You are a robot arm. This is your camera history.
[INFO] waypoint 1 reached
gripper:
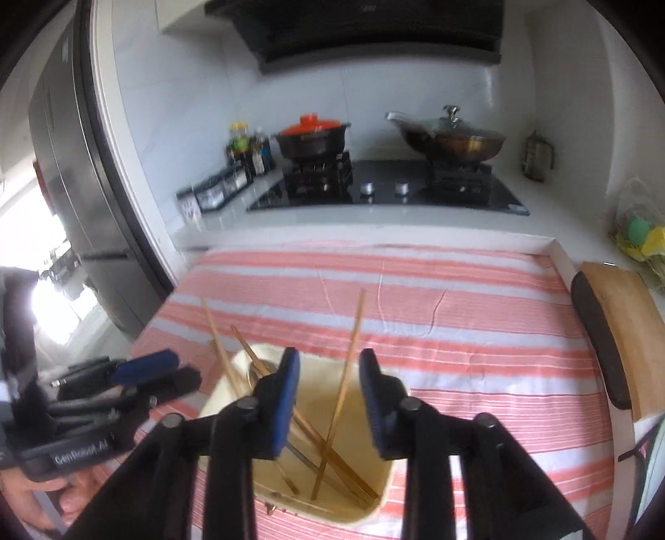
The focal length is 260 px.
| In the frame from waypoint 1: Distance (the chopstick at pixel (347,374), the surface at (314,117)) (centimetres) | 73 |
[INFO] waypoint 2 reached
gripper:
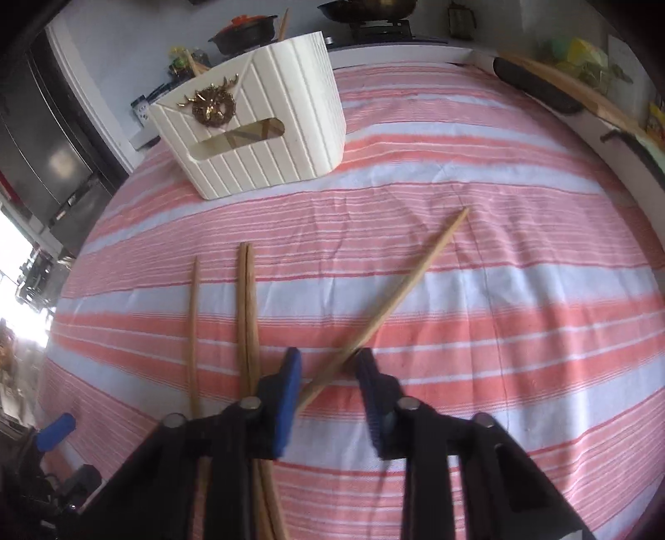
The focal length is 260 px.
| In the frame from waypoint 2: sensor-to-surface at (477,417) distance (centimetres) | 6 |
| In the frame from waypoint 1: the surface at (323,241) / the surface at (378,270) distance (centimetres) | 15 |
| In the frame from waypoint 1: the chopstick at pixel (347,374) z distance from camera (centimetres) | 21 |
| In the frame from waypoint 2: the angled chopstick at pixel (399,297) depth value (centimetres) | 14 |
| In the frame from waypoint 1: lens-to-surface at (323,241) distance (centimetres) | 55 |
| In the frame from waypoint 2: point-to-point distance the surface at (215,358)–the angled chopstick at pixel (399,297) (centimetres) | 11 |
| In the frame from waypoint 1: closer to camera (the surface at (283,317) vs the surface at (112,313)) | surface at (283,317) |
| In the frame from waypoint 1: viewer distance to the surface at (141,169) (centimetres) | 51 |
